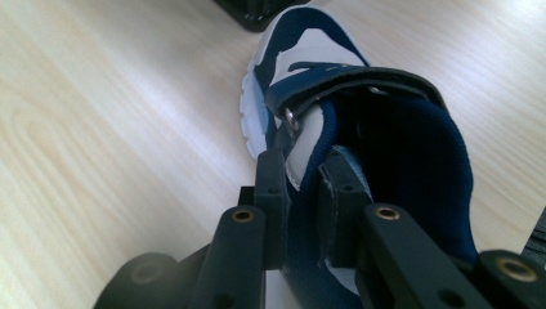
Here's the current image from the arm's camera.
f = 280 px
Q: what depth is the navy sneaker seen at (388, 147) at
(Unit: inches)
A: Approximately 5.1 inches
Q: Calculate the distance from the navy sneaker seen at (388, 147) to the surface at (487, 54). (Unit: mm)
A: Approximately 199 millimetres
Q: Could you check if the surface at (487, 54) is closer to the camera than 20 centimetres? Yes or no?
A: No
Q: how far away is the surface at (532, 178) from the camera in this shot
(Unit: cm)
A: Approximately 20.4 centimetres
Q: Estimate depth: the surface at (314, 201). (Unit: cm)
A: Approximately 9.1 centimetres
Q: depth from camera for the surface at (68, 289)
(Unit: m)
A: Approximately 0.148 metres
